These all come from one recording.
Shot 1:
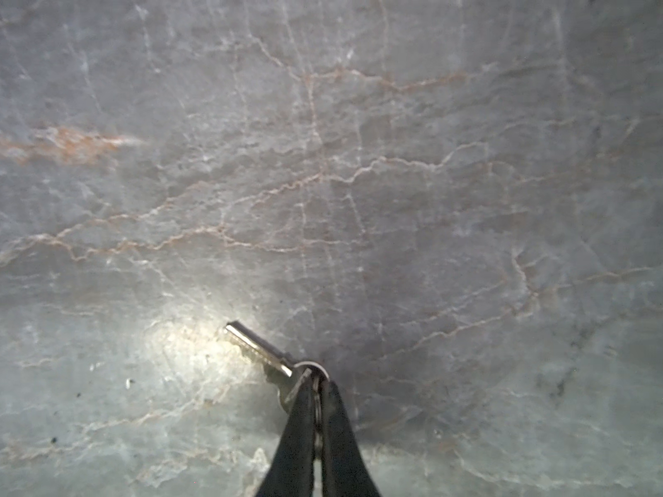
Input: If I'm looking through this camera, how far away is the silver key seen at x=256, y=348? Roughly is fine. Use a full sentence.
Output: The depth at the silver key seen at x=256, y=348 is 0.10 meters.
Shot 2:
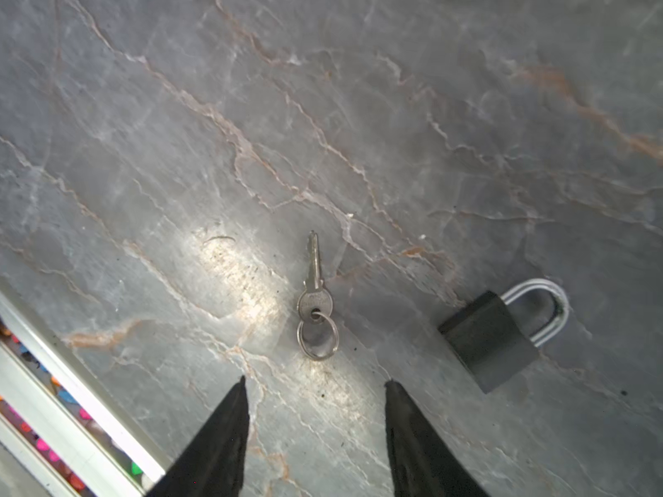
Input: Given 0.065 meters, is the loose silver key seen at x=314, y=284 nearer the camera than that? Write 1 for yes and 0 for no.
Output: 0
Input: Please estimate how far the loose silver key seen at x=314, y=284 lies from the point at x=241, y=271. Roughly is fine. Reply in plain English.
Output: Straight-line distance, the loose silver key seen at x=314, y=284 to the point at x=241, y=271: 0.04 meters.
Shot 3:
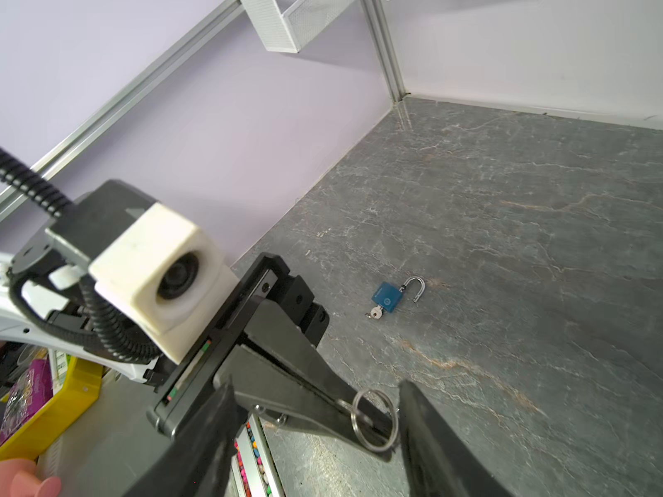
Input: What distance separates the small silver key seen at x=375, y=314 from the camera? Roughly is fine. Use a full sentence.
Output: The depth of the small silver key seen at x=375, y=314 is 0.46 meters.
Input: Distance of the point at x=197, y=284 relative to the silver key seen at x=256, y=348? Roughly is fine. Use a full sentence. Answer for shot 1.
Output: The vector from the silver key seen at x=256, y=348 to the point at x=197, y=284 has a length of 0.03 meters.
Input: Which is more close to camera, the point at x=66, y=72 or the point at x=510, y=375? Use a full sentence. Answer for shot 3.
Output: Out of the point at x=66, y=72 and the point at x=510, y=375, closest to the camera is the point at x=510, y=375.
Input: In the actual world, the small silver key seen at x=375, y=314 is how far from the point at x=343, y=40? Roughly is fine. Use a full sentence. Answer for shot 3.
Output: The estimated distance from the point at x=343, y=40 to the small silver key seen at x=375, y=314 is 0.62 meters.
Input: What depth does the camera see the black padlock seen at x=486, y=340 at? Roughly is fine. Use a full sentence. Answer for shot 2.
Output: Along the camera's viewing axis, the black padlock seen at x=486, y=340 is 0.12 meters out.
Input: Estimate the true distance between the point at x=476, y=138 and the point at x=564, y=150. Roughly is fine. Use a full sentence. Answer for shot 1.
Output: A string stretched from the point at x=476, y=138 to the point at x=564, y=150 would measure 0.03 meters.
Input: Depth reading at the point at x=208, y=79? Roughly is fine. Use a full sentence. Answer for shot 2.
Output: The picture puts the point at x=208, y=79 at a depth of 0.12 meters.
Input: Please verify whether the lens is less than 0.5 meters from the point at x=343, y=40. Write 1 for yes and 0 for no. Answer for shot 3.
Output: 0
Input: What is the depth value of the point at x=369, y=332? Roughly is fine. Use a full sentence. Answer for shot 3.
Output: The camera is separated from the point at x=369, y=332 by 0.45 meters.
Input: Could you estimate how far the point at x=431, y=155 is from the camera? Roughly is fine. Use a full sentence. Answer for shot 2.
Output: The distance from the camera to the point at x=431, y=155 is 0.12 meters.
